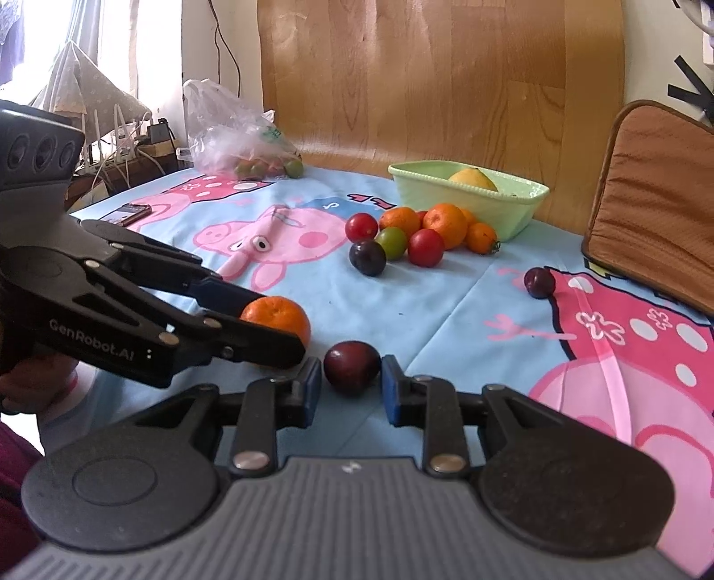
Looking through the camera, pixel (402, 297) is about 0.224 metres away.
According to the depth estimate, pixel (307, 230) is 0.326 metres from the camera.
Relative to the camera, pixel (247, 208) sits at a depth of 0.389 metres.
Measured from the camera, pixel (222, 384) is 0.157 metres away.
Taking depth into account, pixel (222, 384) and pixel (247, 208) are 0.282 metres apart.
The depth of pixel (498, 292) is 0.228 metres.
